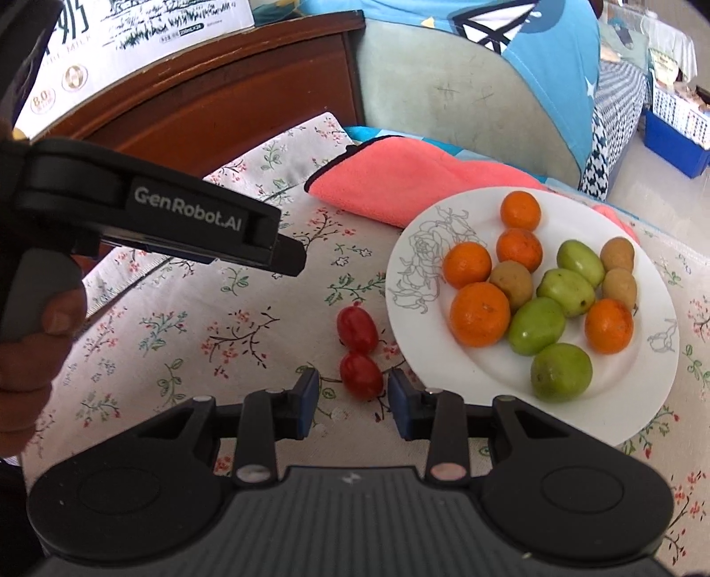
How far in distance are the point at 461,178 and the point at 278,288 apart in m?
0.175

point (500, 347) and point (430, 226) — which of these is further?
point (430, 226)

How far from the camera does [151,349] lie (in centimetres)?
21.4

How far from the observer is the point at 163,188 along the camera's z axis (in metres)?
0.075

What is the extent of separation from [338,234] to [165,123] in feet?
0.710

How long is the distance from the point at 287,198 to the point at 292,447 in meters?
0.248

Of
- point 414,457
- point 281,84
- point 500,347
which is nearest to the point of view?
point 414,457

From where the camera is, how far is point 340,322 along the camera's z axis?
0.187 meters

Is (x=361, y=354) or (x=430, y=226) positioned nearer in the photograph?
(x=361, y=354)

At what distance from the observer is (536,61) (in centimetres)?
22.3

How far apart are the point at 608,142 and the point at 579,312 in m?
0.330

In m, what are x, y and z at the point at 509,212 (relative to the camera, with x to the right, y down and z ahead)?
(0.112, -0.060, 0.208)

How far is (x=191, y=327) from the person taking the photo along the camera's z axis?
22.1 cm

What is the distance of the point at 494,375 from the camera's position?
157mm

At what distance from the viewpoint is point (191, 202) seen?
0.272 ft

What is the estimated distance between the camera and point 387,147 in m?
0.286

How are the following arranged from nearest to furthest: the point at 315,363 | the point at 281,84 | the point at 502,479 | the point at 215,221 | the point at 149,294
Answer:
the point at 502,479 < the point at 215,221 < the point at 315,363 < the point at 149,294 < the point at 281,84

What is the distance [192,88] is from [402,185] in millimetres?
237

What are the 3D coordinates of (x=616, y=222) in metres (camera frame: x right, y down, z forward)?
(0.219, -0.062, 0.201)

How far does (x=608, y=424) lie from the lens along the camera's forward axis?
0.391 feet

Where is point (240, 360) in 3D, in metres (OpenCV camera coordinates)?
(-0.068, 0.039, 0.197)

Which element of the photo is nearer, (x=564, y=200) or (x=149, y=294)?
(x=564, y=200)

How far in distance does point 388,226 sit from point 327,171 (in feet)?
0.244
